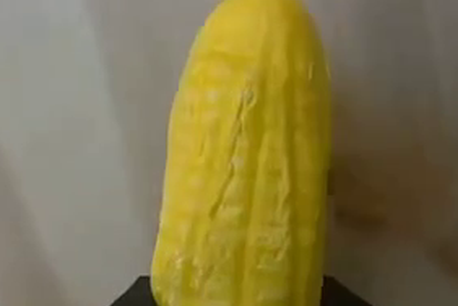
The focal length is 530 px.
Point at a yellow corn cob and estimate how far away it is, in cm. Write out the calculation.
Pixel: (237, 256)
Edges: (158, 238), (322, 245)
Size in pixels = √((322 − 158)² + (245 − 238)²) = 164 px
True size ≈ 2.7 cm
Depth = focal length × true size / size in pixels = 530 × 2.7 / 164 = 8.7 cm
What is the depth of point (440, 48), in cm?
10.4
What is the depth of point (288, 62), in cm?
8.5
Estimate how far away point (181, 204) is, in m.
0.09
